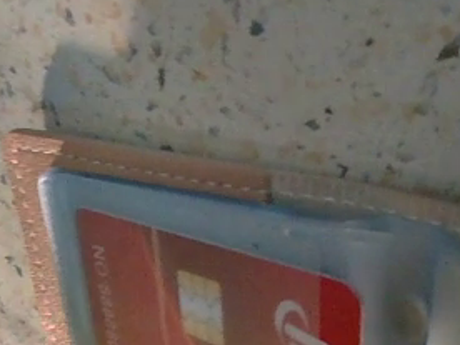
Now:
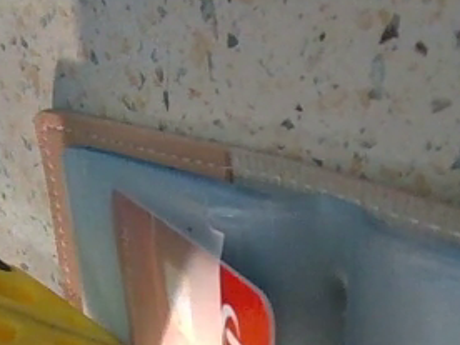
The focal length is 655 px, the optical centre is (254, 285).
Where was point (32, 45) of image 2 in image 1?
out of view
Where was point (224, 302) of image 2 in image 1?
moved
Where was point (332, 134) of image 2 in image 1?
[364, 142]
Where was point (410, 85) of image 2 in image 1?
out of view
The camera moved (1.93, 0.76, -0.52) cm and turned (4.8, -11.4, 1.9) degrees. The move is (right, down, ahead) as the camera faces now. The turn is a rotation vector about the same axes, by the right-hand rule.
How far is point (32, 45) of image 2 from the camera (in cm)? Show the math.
Match in image 1: out of view, so can't triangulate
Depth: about 13.1 cm
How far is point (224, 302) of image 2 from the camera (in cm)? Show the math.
Match in image 1: it moved, so can't triangulate
Depth: about 9.6 cm
